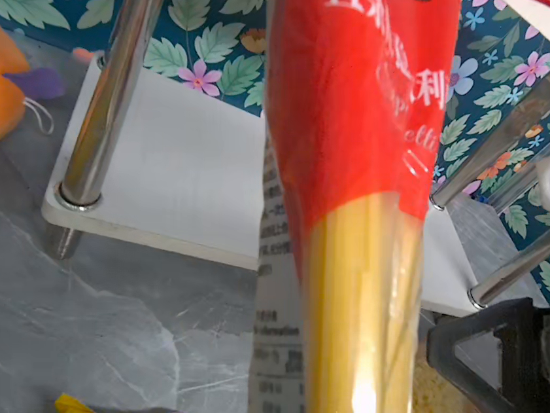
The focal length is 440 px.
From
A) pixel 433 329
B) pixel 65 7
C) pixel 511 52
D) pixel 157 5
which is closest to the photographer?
pixel 433 329

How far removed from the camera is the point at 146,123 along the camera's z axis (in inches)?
17.19

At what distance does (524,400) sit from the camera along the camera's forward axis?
194 millimetres

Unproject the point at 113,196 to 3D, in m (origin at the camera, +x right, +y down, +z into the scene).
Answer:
(-0.122, -0.008, 0.368)

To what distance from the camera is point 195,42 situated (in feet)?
1.929

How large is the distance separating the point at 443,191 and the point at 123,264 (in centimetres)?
44.1

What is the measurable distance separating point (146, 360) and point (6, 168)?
0.197 metres

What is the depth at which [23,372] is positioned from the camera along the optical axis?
0.331 metres

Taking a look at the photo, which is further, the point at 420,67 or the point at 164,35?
the point at 164,35

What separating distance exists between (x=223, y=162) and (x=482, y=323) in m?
0.314

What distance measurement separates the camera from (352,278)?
0.069 metres

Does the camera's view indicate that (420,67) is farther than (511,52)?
No

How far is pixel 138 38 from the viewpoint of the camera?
0.849 ft

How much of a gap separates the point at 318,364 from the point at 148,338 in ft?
1.121

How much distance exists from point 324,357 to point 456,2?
13.8cm

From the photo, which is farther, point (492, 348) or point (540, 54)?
point (540, 54)

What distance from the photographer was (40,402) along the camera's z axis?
0.324m

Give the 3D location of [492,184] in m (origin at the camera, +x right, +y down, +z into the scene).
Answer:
(0.497, -0.045, 0.929)

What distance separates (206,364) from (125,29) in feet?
0.844

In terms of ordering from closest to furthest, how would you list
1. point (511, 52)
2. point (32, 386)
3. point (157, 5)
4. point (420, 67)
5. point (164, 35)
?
1. point (420, 67)
2. point (157, 5)
3. point (32, 386)
4. point (164, 35)
5. point (511, 52)

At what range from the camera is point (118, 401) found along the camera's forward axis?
344 millimetres

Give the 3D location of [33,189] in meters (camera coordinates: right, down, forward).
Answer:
(-0.203, -0.015, 0.417)

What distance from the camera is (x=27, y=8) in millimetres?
529
